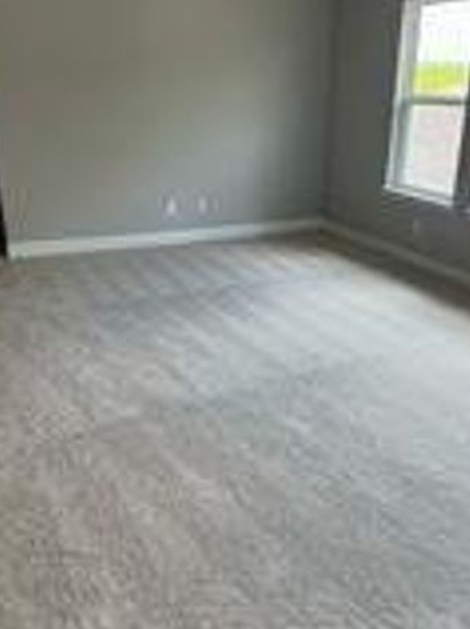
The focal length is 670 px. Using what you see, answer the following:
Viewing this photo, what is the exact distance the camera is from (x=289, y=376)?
11.9ft

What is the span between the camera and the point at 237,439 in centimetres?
299

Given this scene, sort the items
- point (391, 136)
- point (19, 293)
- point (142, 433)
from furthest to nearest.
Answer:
point (391, 136) > point (19, 293) > point (142, 433)

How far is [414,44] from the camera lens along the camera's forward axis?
548cm

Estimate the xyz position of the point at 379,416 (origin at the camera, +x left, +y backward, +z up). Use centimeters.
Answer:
(-69, -321, -49)

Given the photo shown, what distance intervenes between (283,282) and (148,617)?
3.45 m

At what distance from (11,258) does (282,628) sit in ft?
14.6

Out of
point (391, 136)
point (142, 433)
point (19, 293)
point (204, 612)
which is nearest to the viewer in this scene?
point (204, 612)

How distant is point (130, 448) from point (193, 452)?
28 centimetres

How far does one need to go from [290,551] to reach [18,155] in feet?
13.9

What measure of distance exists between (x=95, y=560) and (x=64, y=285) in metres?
3.10

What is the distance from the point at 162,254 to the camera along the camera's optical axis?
588 cm

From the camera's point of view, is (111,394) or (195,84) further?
(195,84)

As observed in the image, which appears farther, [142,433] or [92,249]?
[92,249]

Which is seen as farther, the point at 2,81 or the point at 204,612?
the point at 2,81

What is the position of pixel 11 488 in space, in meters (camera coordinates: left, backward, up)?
(0.88, -2.61, -0.68)

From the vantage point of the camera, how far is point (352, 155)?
20.5ft

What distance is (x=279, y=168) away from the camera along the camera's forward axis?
21.2 feet

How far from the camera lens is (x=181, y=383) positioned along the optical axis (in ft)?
11.5

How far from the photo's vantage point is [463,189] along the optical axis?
16.3ft

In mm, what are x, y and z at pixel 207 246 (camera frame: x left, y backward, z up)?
(255, -6145, 613)

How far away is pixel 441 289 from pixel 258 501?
2966mm

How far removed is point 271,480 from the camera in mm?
2681
